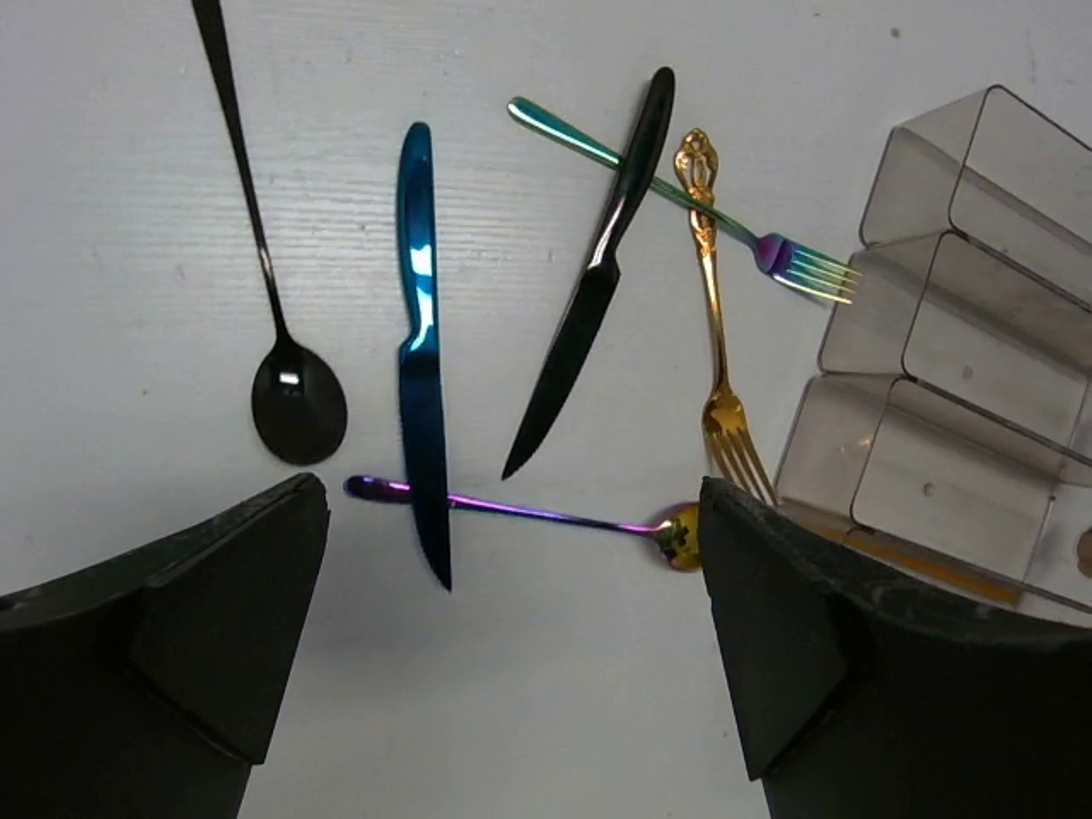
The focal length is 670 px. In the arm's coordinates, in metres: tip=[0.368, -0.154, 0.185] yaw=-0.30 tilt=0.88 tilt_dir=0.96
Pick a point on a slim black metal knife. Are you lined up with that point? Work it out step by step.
Slim black metal knife: pixel (586, 311)
Going straight down, the gripper lands at: (399, 432)
Offset right in the image ≈ 0.093 m
Offset up in the image ≈ 0.058 m
Image right, in the arm's axes = (cos(yaw), sin(yaw)) = (cos(-0.30), sin(-0.30)) = (0.955, -0.296)
Image up, in the arm's axes = (-sin(yaw), cos(yaw)) = (0.296, 0.955)
Move = offset right · image right + offset up · image up = 0.093 · (0.955, -0.296) + 0.058 · (0.296, 0.955) = (0.106, 0.028) m
Target = tip + move = (0.368, -0.154) + (0.106, 0.028) = (0.474, -0.126) m
Distance to move = √(0.106² + 0.028²) = 0.110 m
Lined up (within 0.02 m)? 0.110 ≥ 0.02, so no
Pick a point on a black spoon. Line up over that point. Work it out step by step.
Black spoon: pixel (297, 396)
Going straight down, the gripper lands at: (399, 432)
Offset right in the image ≈ -0.044 m
Offset up in the image ≈ 0.018 m
Image right, in the arm's axes = (cos(yaw), sin(yaw)) = (cos(-0.30), sin(-0.30)) = (0.955, -0.296)
Image up, in the arm's axes = (-sin(yaw), cos(yaw)) = (0.296, 0.955)
Move = offset right · image right + offset up · image up = -0.044 · (0.955, -0.296) + 0.018 · (0.296, 0.955) = (-0.037, 0.030) m
Target = tip + move = (0.368, -0.154) + (-0.037, 0.030) = (0.331, -0.124) m
Distance to move = √((-0.037)² + 0.030²) = 0.048 m
Lined up before moving (within 0.02 m)? 0.048 ≥ 0.02, so no
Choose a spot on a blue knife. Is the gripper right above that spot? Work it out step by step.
Blue knife: pixel (418, 354)
Going straight down, the gripper lands at: (399, 432)
Offset right in the image ≈ 0.010 m
Offset up in the image ≈ 0.036 m
Image right, in the arm's axes = (cos(yaw), sin(yaw)) = (cos(-0.30), sin(-0.30)) = (0.955, -0.296)
Image up, in the arm's axes = (-sin(yaw), cos(yaw)) = (0.296, 0.955)
Move = offset right · image right + offset up · image up = 0.010 · (0.955, -0.296) + 0.036 · (0.296, 0.955) = (0.020, 0.031) m
Target = tip + move = (0.368, -0.154) + (0.020, 0.031) = (0.388, -0.123) m
Distance to move = √(0.020² + 0.031²) = 0.037 m
Lined up (within 0.02 m)? 0.037 ≥ 0.02, so no
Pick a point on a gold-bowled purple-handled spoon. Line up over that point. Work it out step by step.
Gold-bowled purple-handled spoon: pixel (673, 533)
Going straight down, the gripper lands at: (399, 432)
Offset right in the image ≈ 0.140 m
Offset up in the image ≈ -0.056 m
Image right, in the arm's axes = (cos(yaw), sin(yaw)) = (cos(-0.30), sin(-0.30)) = (0.955, -0.296)
Image up, in the arm's axes = (-sin(yaw), cos(yaw)) = (0.296, 0.955)
Move = offset right · image right + offset up · image up = 0.140 · (0.955, -0.296) + (-0.056) · (0.296, 0.955) = (0.117, -0.095) m
Target = tip + move = (0.368, -0.154) + (0.117, -0.095) = (0.485, -0.249) m
Distance to move = √(0.117² + (-0.095)²) = 0.151 m
Lined up before moving (within 0.02 m)? 0.151 ≥ 0.02, so no
